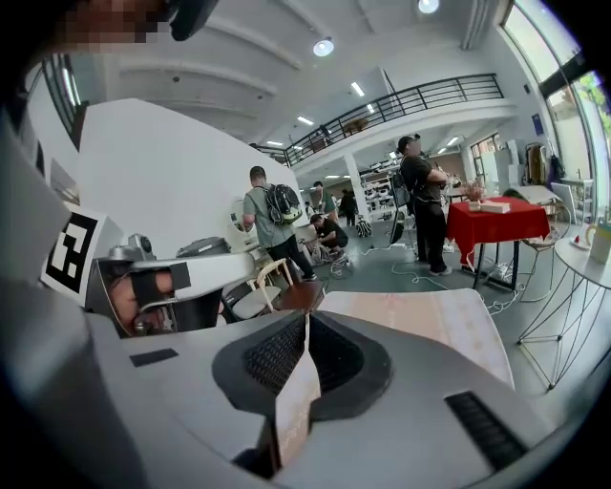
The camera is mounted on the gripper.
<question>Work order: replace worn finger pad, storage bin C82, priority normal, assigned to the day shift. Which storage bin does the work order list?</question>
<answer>The work order lists storage bin C82.</answer>
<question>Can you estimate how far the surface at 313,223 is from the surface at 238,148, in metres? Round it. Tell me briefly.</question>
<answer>The Euclidean distance from the surface at 238,148 to the surface at 313,223 measures 2.1 m.</answer>
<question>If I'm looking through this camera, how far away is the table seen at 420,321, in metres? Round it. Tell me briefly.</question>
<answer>The table seen at 420,321 is at a depth of 0.3 m.</answer>
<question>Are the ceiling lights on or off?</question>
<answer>The ceiling lights are on.</answer>
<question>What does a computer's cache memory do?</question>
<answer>Keeps frequently used data quickly accessible</answer>
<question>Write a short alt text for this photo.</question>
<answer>A fisheye view from a gripper shows people standing and crouching in a bright, high-ceilinged hall.</answer>
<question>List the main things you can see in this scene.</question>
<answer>Gripper, people, tables, chair, backpack, railing, windows, cables, black-and-white marker</answer>
